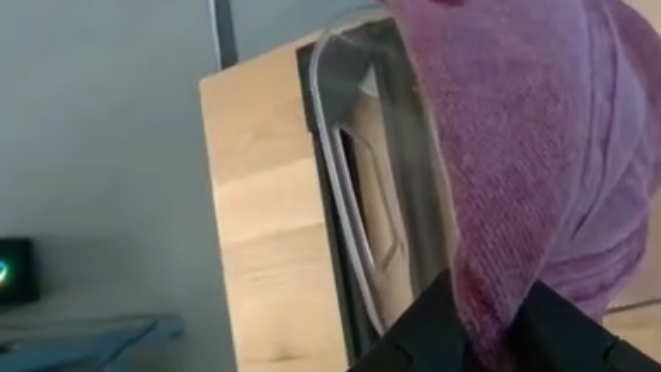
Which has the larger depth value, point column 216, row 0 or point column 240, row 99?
point column 216, row 0
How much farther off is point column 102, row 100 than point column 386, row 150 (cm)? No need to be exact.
around 156 cm
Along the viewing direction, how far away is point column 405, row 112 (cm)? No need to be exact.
around 36 cm
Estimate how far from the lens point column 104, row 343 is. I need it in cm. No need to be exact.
around 153 cm
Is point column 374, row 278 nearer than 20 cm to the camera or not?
no
